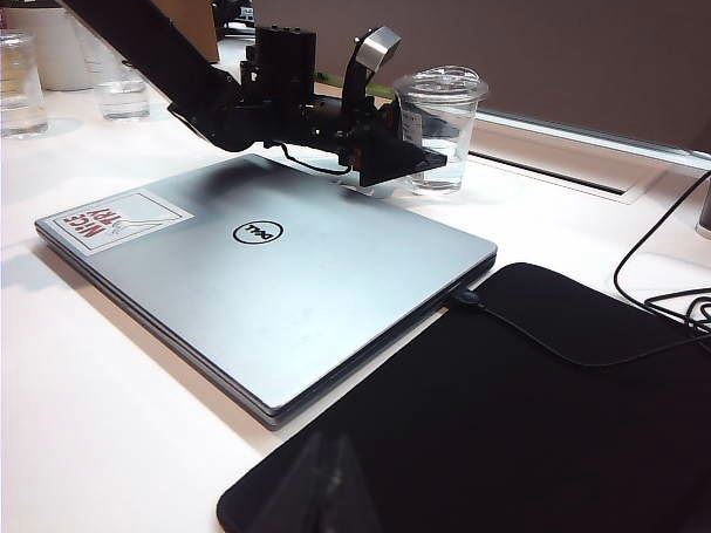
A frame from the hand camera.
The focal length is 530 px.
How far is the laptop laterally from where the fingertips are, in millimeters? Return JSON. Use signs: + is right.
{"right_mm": -77}
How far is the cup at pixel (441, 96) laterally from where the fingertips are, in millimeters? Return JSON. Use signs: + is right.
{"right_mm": 55}
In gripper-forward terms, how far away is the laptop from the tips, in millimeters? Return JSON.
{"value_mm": 255}
